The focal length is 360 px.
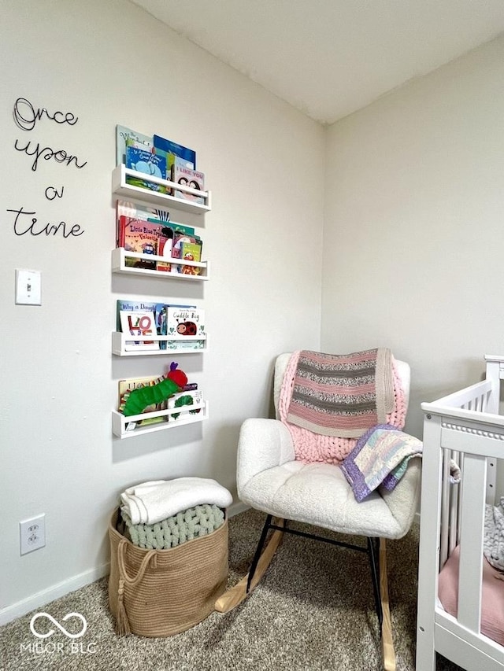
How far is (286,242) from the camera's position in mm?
2025

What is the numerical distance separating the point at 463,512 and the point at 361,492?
1.06ft

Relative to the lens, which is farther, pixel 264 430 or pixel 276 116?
pixel 276 116

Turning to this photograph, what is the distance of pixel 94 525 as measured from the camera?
1.40 m

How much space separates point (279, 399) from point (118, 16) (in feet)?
5.69

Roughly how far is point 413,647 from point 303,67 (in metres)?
2.37

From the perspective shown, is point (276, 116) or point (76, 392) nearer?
point (76, 392)

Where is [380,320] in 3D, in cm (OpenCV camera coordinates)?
(71, -8, 196)

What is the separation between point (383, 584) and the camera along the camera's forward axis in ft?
4.27

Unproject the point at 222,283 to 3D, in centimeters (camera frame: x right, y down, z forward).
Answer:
(-15, -26, 174)

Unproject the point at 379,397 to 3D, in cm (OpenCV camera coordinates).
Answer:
(57, 27, 157)

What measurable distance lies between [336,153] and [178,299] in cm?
139

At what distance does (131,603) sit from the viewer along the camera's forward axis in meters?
1.14

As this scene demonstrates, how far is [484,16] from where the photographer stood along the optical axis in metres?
1.42

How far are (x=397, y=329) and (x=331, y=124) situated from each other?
4.37 feet

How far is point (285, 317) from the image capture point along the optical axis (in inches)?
80.6

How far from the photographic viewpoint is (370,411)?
158 centimetres

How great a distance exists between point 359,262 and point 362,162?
57cm

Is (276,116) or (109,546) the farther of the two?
(276,116)

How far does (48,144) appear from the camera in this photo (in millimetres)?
1232

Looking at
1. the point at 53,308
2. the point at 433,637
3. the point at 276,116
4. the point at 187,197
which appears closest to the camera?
the point at 433,637

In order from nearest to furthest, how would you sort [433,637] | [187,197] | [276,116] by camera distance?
1. [433,637]
2. [187,197]
3. [276,116]

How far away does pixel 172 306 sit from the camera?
1.53 metres
